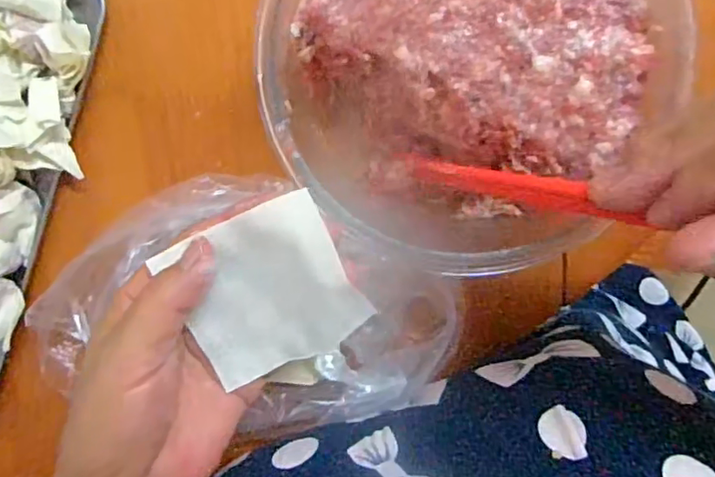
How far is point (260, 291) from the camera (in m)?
0.232
